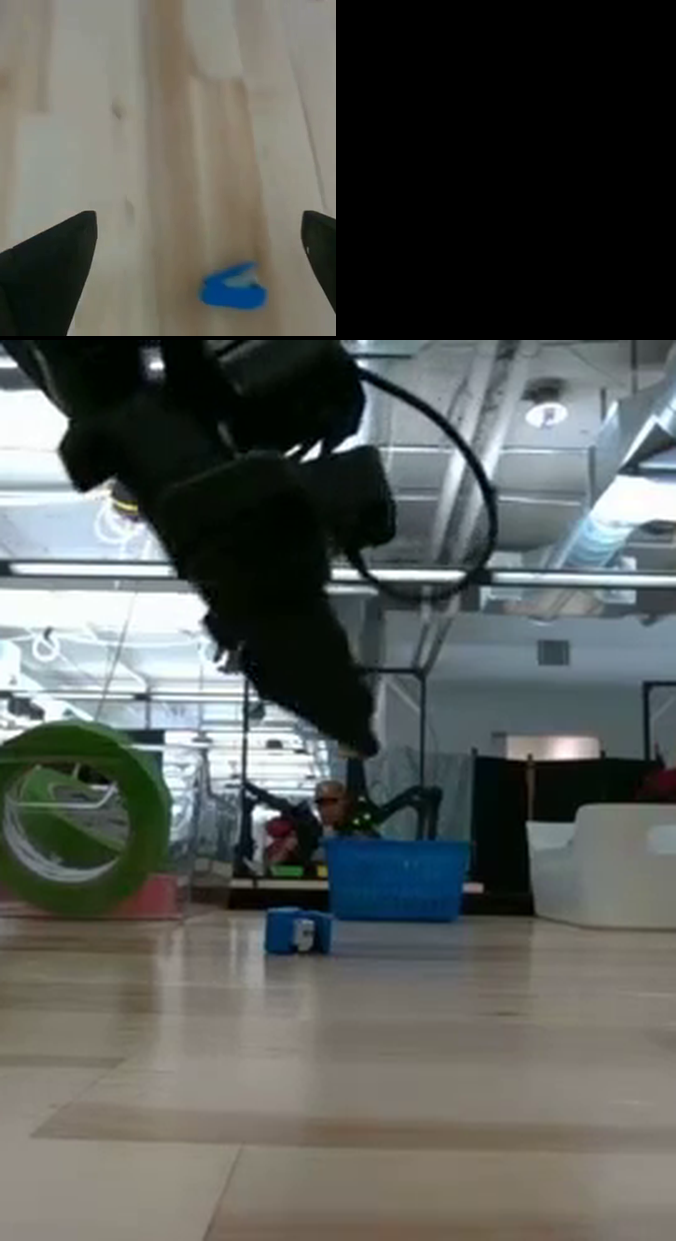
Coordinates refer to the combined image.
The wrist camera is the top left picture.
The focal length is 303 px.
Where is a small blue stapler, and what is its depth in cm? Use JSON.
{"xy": [234, 288], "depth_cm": 18.3}
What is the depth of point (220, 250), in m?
0.205
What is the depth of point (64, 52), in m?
0.241
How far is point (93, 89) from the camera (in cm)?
23.3
